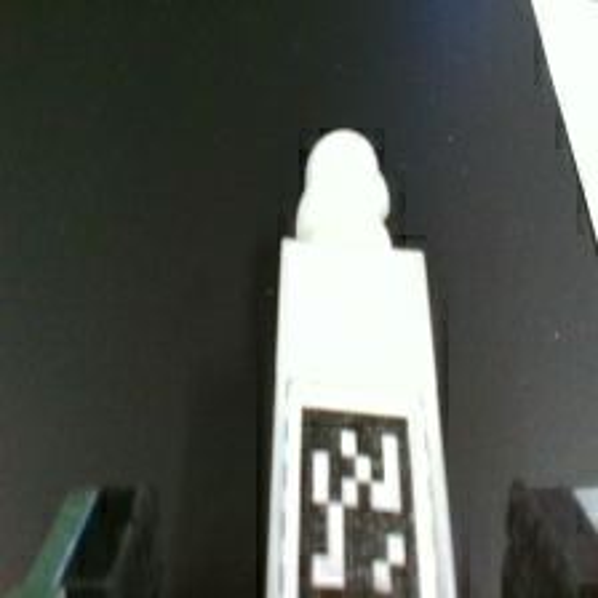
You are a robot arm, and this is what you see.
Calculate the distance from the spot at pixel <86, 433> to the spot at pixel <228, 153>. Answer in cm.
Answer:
6.5 cm.
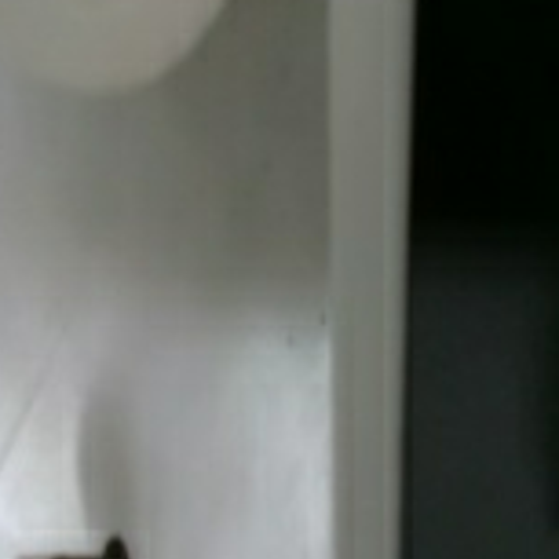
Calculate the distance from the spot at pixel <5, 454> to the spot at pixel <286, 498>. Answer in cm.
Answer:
4.8 cm.
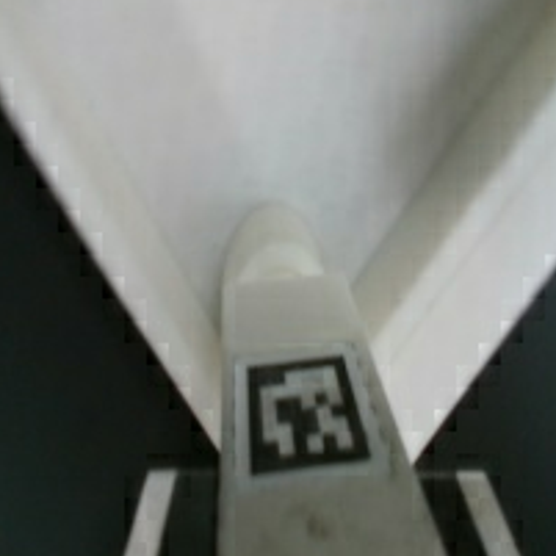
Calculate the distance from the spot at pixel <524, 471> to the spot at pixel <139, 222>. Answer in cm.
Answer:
15.6 cm.
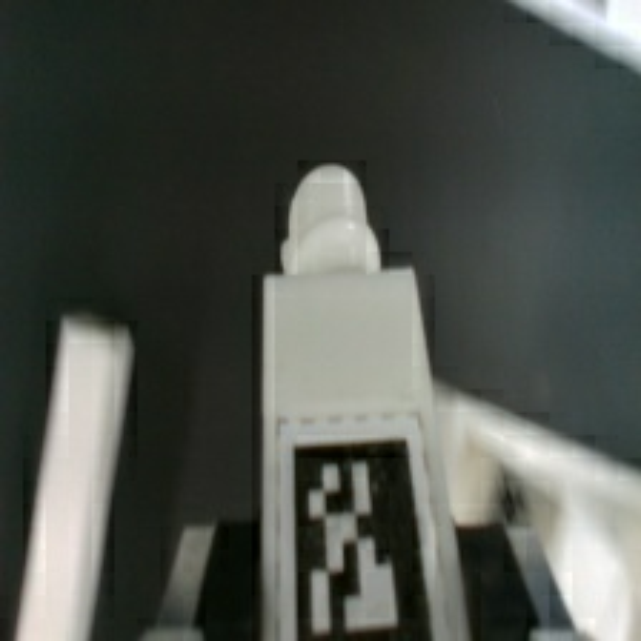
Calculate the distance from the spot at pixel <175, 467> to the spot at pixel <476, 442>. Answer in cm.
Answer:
16.5 cm.
